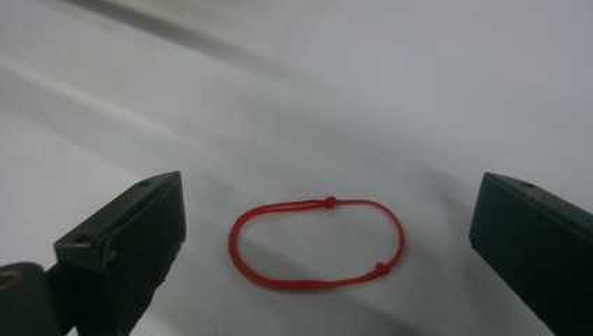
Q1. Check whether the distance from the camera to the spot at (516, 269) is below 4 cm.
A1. Nope.

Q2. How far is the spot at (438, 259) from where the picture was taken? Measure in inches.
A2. From where the picture was taken, the spot at (438, 259) is about 4.3 in away.

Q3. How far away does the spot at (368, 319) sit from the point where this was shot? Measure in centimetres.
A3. The estimated depth of the spot at (368, 319) from the camera is 10.3 cm.

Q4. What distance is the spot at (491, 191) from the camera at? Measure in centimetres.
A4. From the lens, the spot at (491, 191) is about 8.1 cm away.

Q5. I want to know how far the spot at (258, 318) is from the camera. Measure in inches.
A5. The z-distance from the camera to the spot at (258, 318) is 4.1 in.

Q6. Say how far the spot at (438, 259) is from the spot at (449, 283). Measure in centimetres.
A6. Going straight from the spot at (438, 259) to the spot at (449, 283) covers 0.8 cm.

